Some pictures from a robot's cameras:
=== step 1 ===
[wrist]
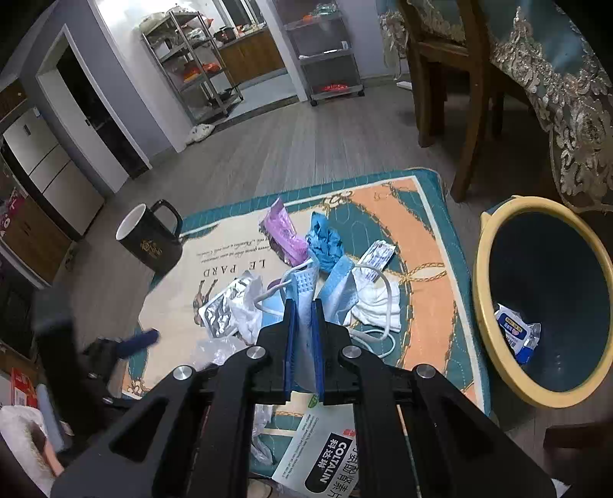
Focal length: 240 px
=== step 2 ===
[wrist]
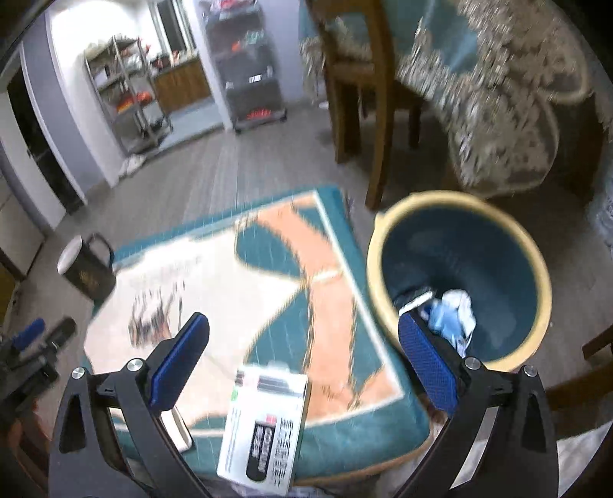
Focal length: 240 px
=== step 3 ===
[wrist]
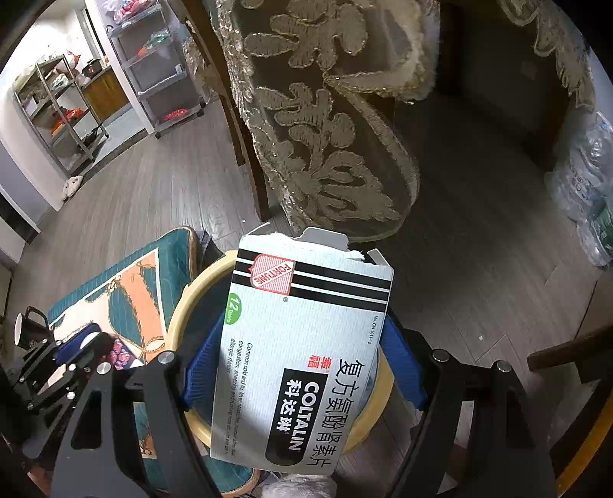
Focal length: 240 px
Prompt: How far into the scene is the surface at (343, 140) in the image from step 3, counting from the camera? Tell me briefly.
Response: Depth: 4.8 inches.

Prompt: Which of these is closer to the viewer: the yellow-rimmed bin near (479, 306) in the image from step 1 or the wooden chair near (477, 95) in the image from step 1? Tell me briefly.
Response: The yellow-rimmed bin is the nearer one.

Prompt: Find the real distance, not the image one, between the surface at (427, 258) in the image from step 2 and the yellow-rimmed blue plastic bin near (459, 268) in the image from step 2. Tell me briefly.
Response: Approximately 2.7 inches.

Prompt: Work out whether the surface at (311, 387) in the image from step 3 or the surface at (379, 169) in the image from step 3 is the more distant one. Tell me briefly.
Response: The surface at (379, 169) in the image from step 3 is further away.

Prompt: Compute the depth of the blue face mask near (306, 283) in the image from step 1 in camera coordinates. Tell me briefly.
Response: 4.9 inches or so.

